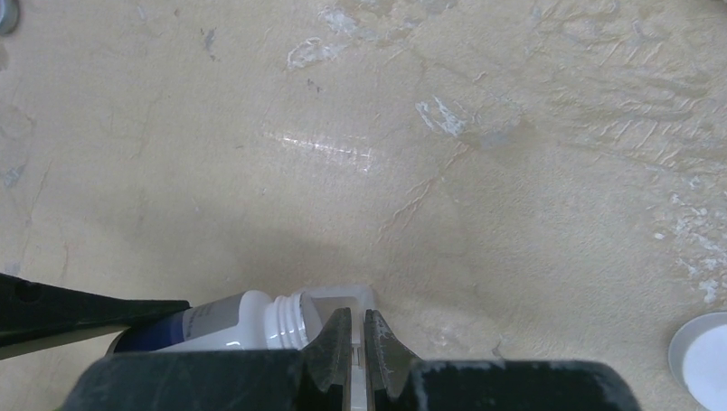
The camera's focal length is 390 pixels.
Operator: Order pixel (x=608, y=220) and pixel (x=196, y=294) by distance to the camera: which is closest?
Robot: pixel (x=608, y=220)
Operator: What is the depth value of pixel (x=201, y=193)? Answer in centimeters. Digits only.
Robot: 23.1
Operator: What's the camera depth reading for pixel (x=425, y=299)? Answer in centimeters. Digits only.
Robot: 19.3
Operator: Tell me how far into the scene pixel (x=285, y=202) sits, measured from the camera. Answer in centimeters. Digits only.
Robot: 21.4
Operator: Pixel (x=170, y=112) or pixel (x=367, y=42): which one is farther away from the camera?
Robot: pixel (x=170, y=112)
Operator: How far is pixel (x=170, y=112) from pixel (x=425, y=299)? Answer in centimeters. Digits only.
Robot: 18.2
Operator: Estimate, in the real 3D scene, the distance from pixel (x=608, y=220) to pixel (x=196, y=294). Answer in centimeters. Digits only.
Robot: 22.3
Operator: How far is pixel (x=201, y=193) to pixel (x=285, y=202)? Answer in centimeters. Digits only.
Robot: 5.6
